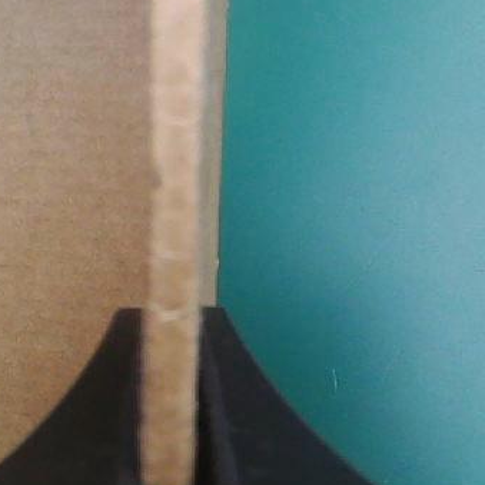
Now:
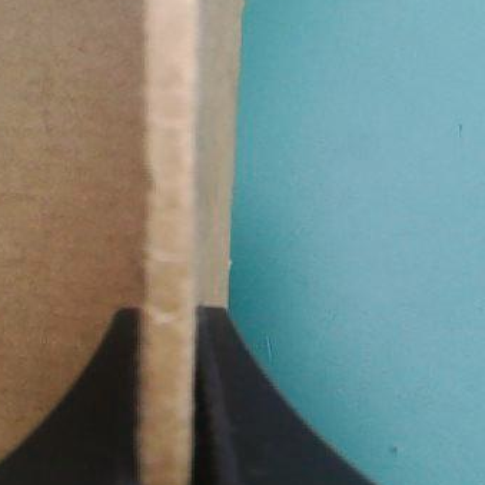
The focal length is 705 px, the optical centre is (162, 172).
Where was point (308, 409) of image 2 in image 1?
[374, 444]
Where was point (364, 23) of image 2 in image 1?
[433, 61]
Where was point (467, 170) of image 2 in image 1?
out of view
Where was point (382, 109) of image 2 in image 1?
[452, 145]
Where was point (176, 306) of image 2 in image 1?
moved
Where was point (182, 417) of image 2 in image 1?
moved
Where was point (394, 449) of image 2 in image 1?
out of view
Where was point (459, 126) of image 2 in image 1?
out of view
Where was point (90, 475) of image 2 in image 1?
on the gripper
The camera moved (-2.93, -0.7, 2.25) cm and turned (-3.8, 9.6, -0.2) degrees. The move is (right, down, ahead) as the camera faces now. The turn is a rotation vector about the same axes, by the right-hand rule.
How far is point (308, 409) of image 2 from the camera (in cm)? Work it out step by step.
In image 1: (374, 444)
Lens distortion: small
Without the rotation = (374, 444) rotated by (3.8, -9.6, 0.2) degrees = (246, 384)
Shift in x = 246 − 308 = -62 px
Pixels from centre = 246 − 162 = 84 px
Depth = (focal length × move right − pixels from centre × move ahead) ÷ shift = (705 × (-2.93) − 84 × 2.25) ÷ (-62) = (-2065.65 − 189) ÷ (-62) = -2254.65 ÷ (-62) = 36.4 cm
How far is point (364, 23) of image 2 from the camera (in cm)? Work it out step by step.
In image 1: (433, 61)
Lens distortion: small
Without the rotation = (433, 61) rotated by (3.8, -9.6, 0.2) degrees = (307, 20)
Shift in x = 307 − 364 = -57 px
Pixels from centre = 307 − 162 = 145 px
Depth = (focal length × move right − pixels from centre × move ahead) ÷ shift = (705 × (-2.93) − 145 × 2.25) ÷ (-57) = (-2065.65 − 326.25) ÷ (-57) = -2391.9 ÷ (-57) = 42.0 cm
